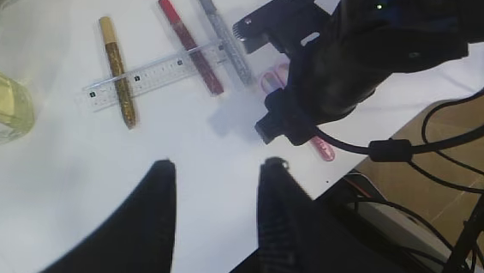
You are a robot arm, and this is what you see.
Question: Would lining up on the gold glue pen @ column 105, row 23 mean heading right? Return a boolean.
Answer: false

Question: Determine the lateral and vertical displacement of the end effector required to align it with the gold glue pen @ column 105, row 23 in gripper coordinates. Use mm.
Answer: left by 123 millimetres and down by 41 millimetres

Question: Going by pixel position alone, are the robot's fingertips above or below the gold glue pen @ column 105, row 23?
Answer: below

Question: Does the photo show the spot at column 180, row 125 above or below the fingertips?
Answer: above

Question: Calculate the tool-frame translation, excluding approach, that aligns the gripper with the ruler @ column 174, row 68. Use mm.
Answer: left by 45 millimetres and down by 87 millimetres

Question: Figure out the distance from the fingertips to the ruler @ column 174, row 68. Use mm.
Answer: ~358 millimetres

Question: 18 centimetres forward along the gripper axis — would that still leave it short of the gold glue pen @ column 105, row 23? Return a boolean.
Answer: true

